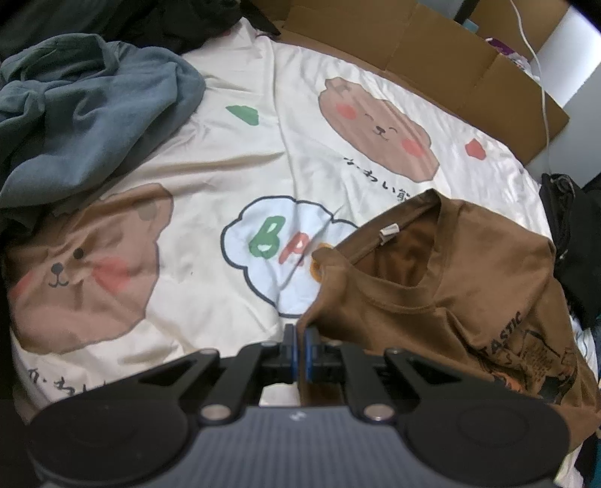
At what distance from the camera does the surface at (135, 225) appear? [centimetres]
23.1 centimetres

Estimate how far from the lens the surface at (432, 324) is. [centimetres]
24.6 centimetres

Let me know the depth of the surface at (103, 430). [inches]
1.7 inches

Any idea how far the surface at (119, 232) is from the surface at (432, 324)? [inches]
12.4 inches

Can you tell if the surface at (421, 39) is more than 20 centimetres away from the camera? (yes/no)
Yes

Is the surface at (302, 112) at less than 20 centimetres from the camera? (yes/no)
No

